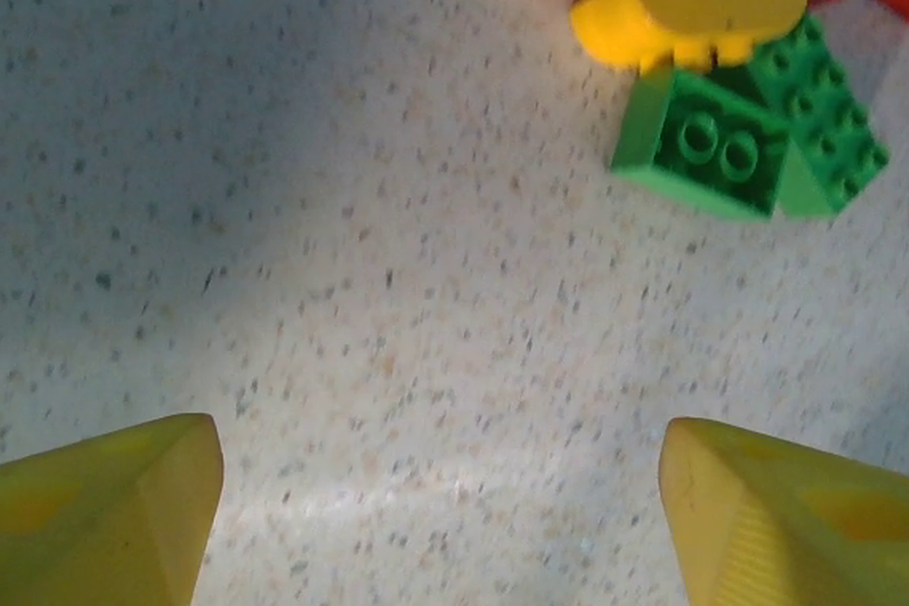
> In the picture, do the jaws of the gripper sit to the left or to the right of the hollow yellow brick near (683, 16)?
left
> Does forward motion of 20 cm put the gripper's fingertips on the near side of the point level with the hollow yellow brick near (683, 16)? Reply YES or NO.
NO.
